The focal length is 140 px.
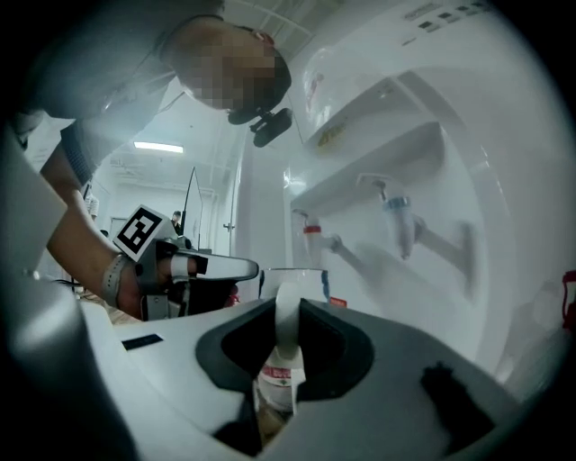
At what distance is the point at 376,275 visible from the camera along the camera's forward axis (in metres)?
0.143

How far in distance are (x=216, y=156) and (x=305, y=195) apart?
13.045ft

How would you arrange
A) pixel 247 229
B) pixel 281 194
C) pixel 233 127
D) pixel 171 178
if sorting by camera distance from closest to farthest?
pixel 247 229 < pixel 281 194 < pixel 233 127 < pixel 171 178

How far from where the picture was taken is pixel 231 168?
3.568m

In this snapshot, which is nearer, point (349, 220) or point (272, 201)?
point (349, 220)

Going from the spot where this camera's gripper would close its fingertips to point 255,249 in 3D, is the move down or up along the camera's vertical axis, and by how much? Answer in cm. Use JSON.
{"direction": "down", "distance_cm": 5.1}

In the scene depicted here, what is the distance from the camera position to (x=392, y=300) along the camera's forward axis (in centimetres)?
12.1

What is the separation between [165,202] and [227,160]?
229.5cm

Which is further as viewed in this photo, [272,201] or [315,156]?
[272,201]

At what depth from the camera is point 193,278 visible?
0.144 metres

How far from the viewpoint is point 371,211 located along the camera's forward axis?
0.508ft

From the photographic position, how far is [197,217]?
6.249ft

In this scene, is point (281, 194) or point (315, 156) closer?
point (315, 156)

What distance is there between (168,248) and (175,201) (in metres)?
4.716

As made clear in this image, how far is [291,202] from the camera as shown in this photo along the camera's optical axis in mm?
257

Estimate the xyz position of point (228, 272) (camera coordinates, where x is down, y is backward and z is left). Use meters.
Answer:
(0.052, -0.155, 0.075)

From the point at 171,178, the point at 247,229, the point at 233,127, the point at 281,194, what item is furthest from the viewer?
the point at 171,178

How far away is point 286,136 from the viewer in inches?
34.12

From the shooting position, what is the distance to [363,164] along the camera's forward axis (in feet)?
0.450

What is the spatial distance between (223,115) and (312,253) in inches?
137.23

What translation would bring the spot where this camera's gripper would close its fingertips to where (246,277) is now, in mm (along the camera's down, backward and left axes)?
(7, -54, 46)

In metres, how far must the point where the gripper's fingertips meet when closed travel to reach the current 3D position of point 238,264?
0.082

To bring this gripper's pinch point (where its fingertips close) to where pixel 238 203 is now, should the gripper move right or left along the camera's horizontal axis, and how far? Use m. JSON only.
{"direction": "left", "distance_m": 0.268}

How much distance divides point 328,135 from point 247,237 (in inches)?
23.70

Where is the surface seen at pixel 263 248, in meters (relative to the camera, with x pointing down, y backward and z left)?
(0.097, -0.708, 0.136)

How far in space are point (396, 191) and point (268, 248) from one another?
66.7 cm

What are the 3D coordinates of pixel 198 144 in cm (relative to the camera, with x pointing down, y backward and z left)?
(-215.2, -271.7, 228.2)
